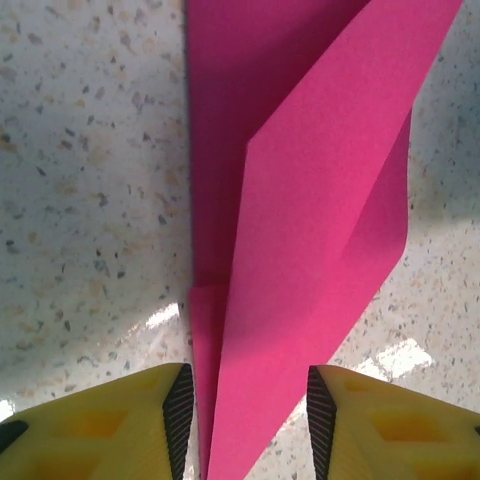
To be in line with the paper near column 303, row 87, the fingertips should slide 14 millimetres right.
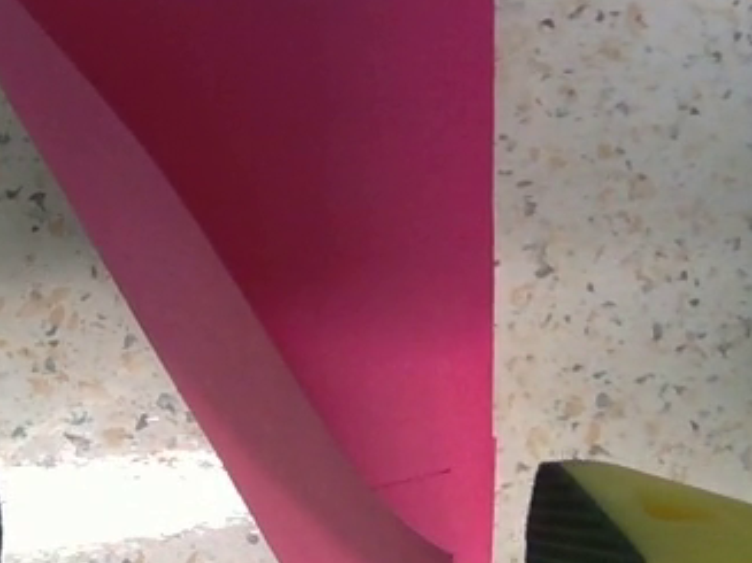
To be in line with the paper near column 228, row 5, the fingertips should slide 6 millimetres left.
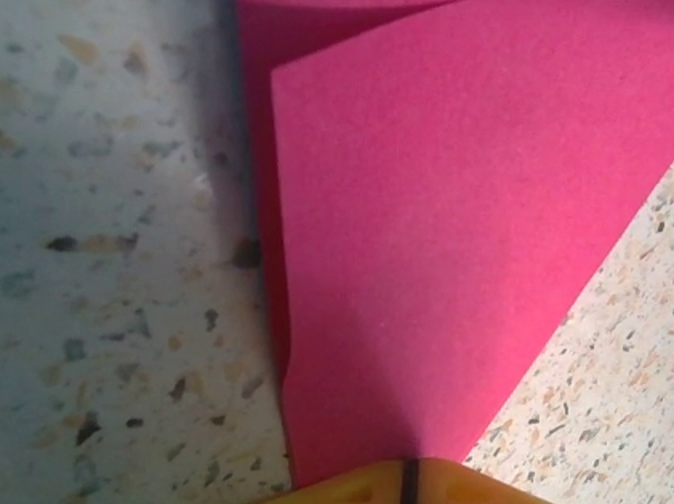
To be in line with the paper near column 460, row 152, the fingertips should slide 6 millimetres right.
